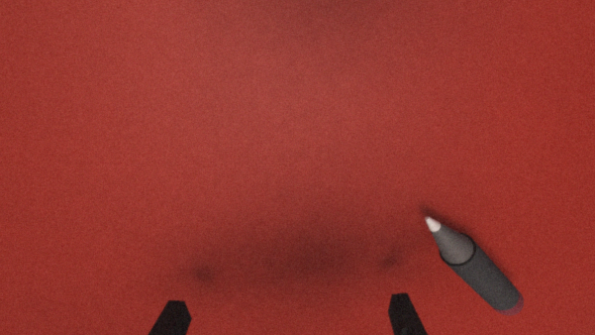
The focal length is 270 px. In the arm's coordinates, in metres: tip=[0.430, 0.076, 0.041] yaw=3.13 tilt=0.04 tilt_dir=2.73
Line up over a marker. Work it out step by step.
Marker: pixel (476, 269)
Spot straight below the gripper: (290, 268)
Gap right in the picture ≈ 0.084 m
Gap up in the picture ≈ 0.014 m
Picture right, in the arm's axes = (cos(yaw), sin(yaw)) = (cos(3.13), sin(3.13)) = (-1.000, 0.012)
Picture up, in the arm's axes = (-sin(yaw), cos(yaw)) = (-0.012, -1.000)
Move = gap right × picture right + gap up × picture up = 0.084 × (-1.000, 0.012) + 0.014 × (-0.012, -1.000) = (-0.084, -0.013) m
Goal = tip + move = (0.430, 0.076) + (-0.084, -0.013) = (0.346, 0.063) m
Distance to move = √((-0.084)² + (-0.013)²) = 0.085 m
Lined up already (within 0.02 m)? 0.085 ≥ 0.02, so no
